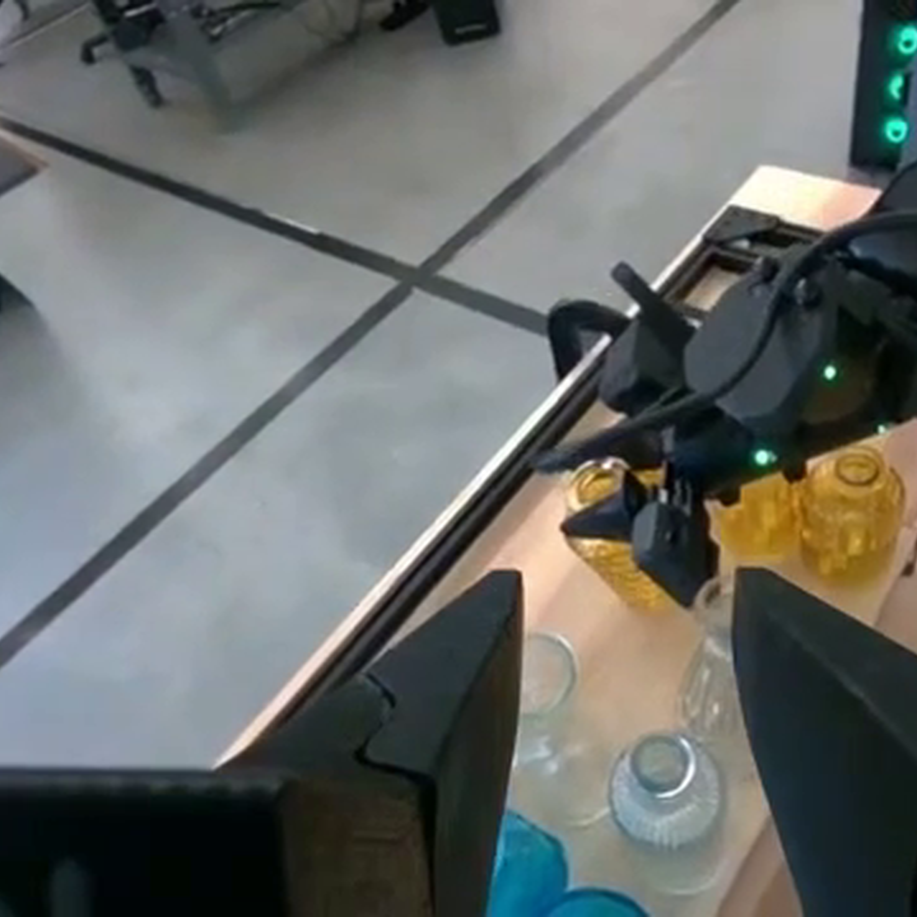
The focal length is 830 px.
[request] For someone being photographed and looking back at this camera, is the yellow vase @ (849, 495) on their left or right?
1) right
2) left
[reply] 2
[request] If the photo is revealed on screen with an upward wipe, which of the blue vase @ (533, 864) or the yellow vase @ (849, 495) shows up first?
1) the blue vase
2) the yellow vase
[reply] 1
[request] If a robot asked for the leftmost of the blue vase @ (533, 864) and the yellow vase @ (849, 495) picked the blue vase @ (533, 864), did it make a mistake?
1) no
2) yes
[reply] 1
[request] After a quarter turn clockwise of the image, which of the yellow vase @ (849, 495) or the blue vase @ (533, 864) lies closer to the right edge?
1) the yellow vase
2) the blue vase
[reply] 1
